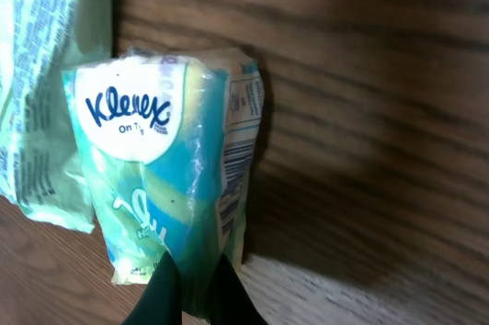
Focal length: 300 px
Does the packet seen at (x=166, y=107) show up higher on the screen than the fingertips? Yes
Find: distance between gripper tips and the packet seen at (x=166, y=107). Approximately 5 centimetres
